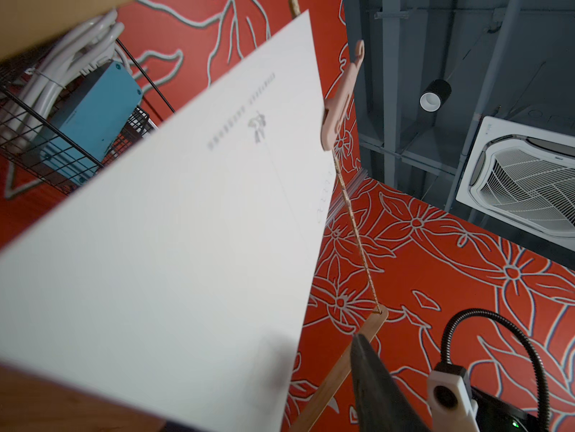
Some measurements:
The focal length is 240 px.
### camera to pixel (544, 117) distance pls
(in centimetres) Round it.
150 cm

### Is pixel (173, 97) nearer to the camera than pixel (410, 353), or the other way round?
pixel (173, 97)

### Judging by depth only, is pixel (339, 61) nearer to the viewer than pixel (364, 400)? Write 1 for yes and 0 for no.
0

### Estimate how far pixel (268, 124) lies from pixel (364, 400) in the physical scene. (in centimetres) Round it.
8 cm

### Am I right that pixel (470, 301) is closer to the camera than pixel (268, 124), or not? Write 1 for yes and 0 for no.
0

